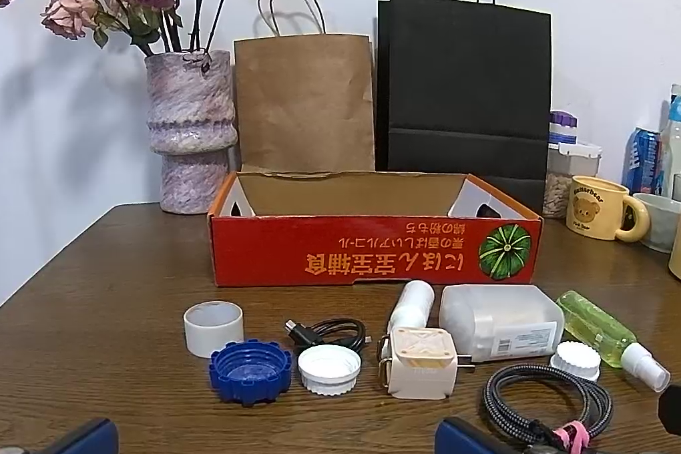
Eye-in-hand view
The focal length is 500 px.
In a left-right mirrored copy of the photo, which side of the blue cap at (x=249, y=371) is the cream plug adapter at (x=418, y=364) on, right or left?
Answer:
left
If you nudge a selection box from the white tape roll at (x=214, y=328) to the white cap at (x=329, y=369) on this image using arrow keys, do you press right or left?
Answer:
right
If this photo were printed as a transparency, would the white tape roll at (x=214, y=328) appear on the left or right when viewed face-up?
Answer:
left
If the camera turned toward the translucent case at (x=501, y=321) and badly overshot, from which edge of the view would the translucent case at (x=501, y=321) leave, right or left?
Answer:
left
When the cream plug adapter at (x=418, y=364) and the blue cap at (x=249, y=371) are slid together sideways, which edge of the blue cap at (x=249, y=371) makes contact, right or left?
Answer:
right
